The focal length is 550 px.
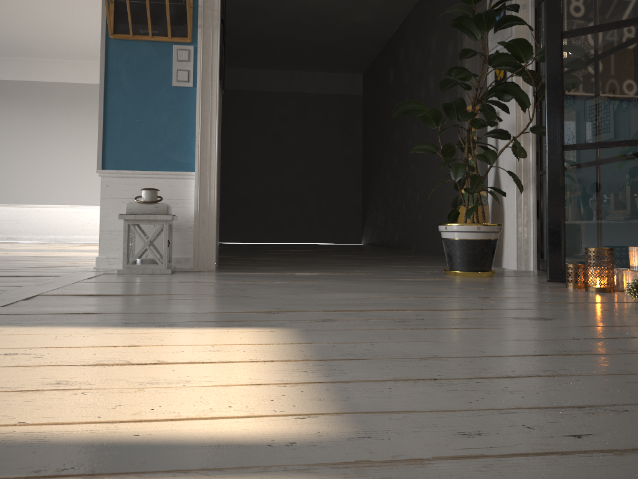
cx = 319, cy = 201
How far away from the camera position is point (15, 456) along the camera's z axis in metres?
0.62

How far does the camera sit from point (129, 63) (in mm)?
3382

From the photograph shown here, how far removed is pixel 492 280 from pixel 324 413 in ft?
7.41

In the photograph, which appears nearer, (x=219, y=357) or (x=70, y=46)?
(x=219, y=357)

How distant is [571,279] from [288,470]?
2.23 m

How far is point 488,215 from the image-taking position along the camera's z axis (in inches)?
148

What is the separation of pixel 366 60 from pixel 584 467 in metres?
8.79

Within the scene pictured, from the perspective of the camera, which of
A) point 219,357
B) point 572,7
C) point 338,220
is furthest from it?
point 338,220

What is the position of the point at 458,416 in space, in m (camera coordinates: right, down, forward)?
(0.19, 0.30, 0.76)

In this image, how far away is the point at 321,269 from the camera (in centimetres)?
345

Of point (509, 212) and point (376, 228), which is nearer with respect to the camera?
point (509, 212)

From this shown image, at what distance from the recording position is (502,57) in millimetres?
3095

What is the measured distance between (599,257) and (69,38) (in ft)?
26.0

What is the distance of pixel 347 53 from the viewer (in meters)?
8.65

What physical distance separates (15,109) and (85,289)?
8.04 metres

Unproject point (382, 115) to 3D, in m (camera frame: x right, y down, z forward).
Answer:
(0.96, -1.29, 8.26)

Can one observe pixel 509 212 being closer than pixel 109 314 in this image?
No

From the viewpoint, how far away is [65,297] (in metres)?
2.00

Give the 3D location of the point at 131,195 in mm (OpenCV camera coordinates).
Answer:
(-1136, -38, 3343)

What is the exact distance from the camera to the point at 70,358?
107cm

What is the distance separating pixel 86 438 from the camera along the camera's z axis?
67cm

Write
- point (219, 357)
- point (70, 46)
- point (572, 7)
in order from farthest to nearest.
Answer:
point (70, 46)
point (572, 7)
point (219, 357)

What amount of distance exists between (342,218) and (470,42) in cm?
480
